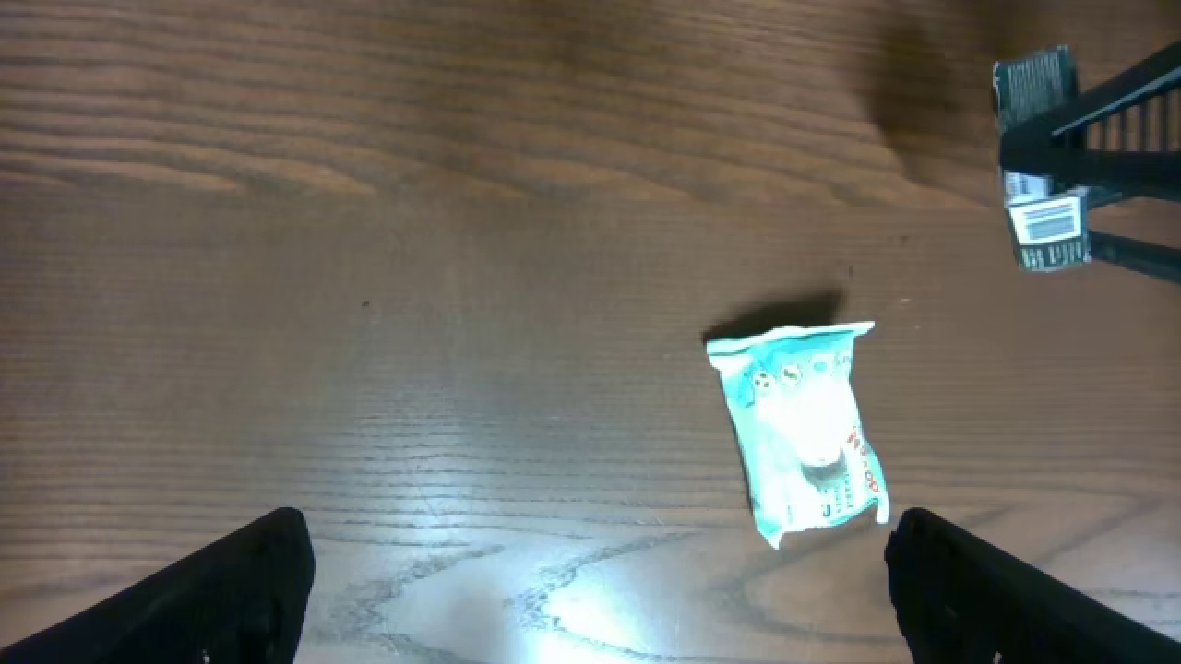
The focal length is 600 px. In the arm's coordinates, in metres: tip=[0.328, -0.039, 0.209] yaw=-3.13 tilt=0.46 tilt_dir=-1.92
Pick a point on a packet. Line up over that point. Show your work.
Packet: at (814, 469)
Going straight down, the gripper lands at: (517, 386)
Gap right in the picture ~ 0.157 m
Gap up in the picture ~ -0.043 m
Picture right, in the arm's axes = (cos(yaw), sin(yaw)) = (cos(-3.13), sin(-3.13)) = (-1.000, -0.012)
Picture up, in the arm's axes = (-sin(yaw), cos(yaw)) = (0.012, -1.000)
Move = gap right * picture right + gap up * picture up = 0.157 * (-1.000, -0.012) + (-0.043) * (0.012, -1.000) = (-0.158, 0.041) m
Goal = tip + move = (0.328, -0.039) + (-0.158, 0.041) = (0.170, 0.002) m
Length of the move = sqrt((-0.158)**2 + 0.041**2) = 0.163 m
Lined up before moving (within 0.02 m)? 0.163 >= 0.02, so no
